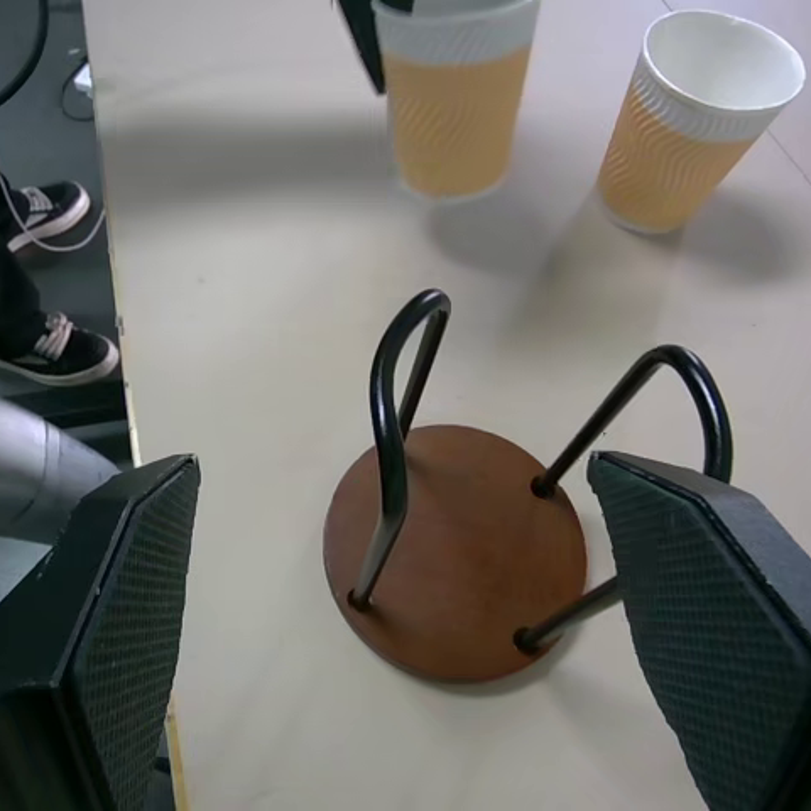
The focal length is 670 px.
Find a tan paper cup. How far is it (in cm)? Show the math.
Position in the image: (713, 75)
Edge pixels: (634, 74), (737, 162)
Apparent size = √((737 − 634)² + (162 − 74)²) = 135 px
Actual size ≈ 6.4 cm
Depth = focal length × actual size / apparent size = 670 × 6.4 / 135 = 31.8 cm
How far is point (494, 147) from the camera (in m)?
0.298
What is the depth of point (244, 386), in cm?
31.0
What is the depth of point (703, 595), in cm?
7.4
